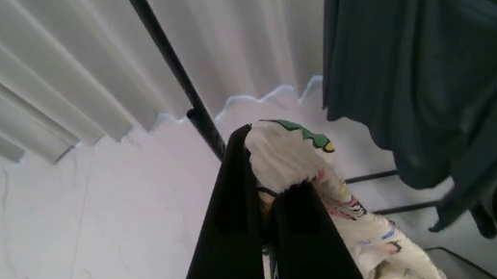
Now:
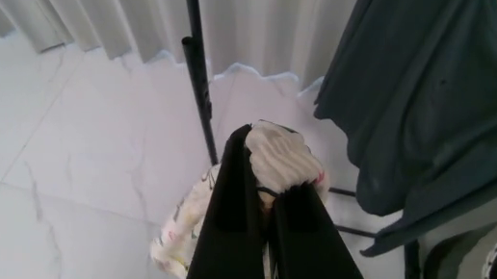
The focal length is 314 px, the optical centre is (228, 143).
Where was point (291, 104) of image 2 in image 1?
[296, 113]
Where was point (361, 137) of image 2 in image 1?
[379, 124]
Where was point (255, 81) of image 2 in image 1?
[255, 105]
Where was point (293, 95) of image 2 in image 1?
[295, 105]
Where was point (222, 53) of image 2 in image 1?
[214, 94]
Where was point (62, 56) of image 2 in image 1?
[74, 157]
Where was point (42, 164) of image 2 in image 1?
[97, 263]
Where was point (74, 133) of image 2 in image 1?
[114, 222]
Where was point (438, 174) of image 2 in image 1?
[471, 137]
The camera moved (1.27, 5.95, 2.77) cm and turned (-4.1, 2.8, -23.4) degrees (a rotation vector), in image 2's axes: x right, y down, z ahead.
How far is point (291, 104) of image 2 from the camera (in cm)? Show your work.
Same point in image 1: (296, 113)
Lens distortion: small
Corrected for the turn = (296, 113) rotated by (4.1, -2.8, 23.4) degrees = (292, 118)
Parallax in y = 118 - 104 = 14 px
Pixels from centre = 118 - 143 = -25 px
Depth = (focal length · move down - pixels from centre · move ahead) / parallax = (314 · 5.95 - (-25) · 2.77) / 14 = (1868.3 - (-69.25)) / 14 = 1937.55 / 14 = 138.4 cm
